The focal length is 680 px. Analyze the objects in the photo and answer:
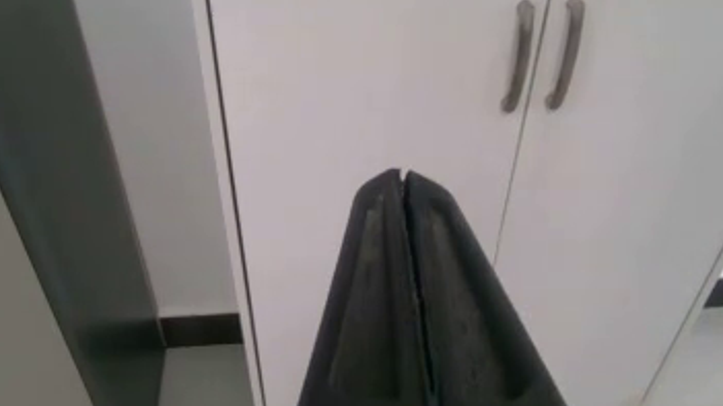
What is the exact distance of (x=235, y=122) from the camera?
0.538 m

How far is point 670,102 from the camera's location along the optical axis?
579 millimetres

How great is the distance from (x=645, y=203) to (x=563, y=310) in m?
0.162

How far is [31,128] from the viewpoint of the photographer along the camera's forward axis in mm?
611

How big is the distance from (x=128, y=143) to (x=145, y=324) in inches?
11.16

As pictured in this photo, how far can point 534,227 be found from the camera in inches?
25.94

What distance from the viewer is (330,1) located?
485 millimetres

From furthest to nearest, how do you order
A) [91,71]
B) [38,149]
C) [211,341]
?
[211,341], [91,71], [38,149]

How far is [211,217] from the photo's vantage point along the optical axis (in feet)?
3.109

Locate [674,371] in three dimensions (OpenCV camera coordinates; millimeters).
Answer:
(505, 273, 1084)

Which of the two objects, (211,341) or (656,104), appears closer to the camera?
(656,104)

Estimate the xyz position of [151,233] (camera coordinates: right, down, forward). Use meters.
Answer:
(-0.303, 0.045, 0.962)

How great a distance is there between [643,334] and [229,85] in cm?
57.9

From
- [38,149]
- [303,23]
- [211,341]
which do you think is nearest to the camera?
[303,23]

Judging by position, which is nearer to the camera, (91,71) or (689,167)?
(689,167)

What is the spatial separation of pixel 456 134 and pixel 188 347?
70.8cm

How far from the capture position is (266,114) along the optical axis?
0.538 m

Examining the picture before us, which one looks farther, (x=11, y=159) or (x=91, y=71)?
(x=91, y=71)

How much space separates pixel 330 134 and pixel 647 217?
336mm

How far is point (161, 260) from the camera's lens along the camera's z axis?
99.7 centimetres

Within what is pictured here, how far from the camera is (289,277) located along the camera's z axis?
66.0cm

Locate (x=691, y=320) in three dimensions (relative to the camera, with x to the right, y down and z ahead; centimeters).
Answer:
(37.6, 13.4, 76.8)

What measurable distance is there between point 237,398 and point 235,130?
2.016 ft
